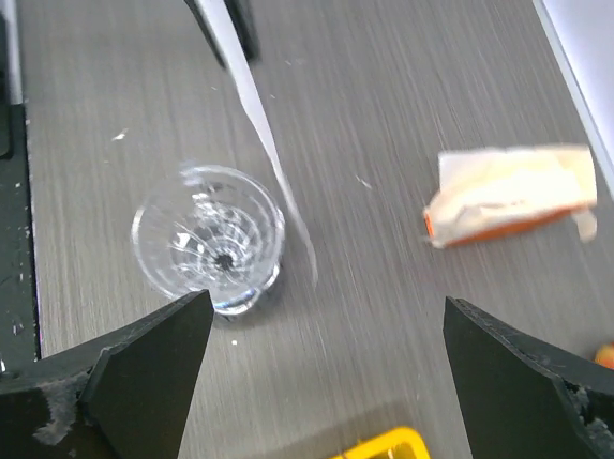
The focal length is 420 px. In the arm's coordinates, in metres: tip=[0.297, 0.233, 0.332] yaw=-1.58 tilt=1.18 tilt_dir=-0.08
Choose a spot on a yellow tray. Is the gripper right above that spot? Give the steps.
Yellow tray: pixel (399, 448)
Spot straight below the gripper: (284, 358)
Gap right in the picture ≈ 0.112 m
Gap up in the picture ≈ -0.086 m
Picture right, in the arm's axes = (cos(yaw), sin(yaw)) = (cos(-1.58), sin(-1.58)) = (-0.009, -1.000)
Picture up, in the arm's axes = (-sin(yaw), cos(yaw)) = (1.000, -0.009)
Move = gap right × picture right + gap up × picture up = 0.112 × (-0.009, -1.000) + (-0.086) × (1.000, -0.009) = (-0.087, -0.111) m
New position = tip + move = (0.297, 0.233) + (-0.087, -0.111) = (0.210, 0.122) m
Distance to move = √((-0.087)² + (-0.111)²) = 0.141 m
Lined up (within 0.02 m)? 0.141 ≥ 0.02, so no
